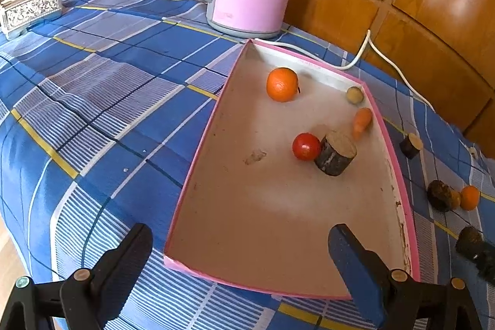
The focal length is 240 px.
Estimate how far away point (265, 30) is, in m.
0.368
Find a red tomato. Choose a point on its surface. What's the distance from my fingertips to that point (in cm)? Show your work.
Where the fingertips would meet: at (238, 219), depth ≈ 13.1 cm
Red tomato: at (306, 146), depth ≈ 19.6 cm
Forward = object depth − fingertip depth = 19.6 − 13.1 = 6.5 cm
Right of the fingertips ≈ 5.7 cm
Down from the fingertips ≈ -4.4 cm
Distance = √(forward² + right² + down²) = √(6.5² + 5.7² + (-4.4)²) = 9.7 cm
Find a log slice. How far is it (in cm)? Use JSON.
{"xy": [336, 154], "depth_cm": 19.2}
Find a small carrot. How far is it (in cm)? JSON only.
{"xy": [361, 121], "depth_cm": 25.9}
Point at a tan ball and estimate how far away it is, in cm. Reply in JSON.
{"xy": [355, 94], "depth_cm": 29.5}
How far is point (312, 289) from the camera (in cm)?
13.9
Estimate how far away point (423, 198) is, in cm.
23.2
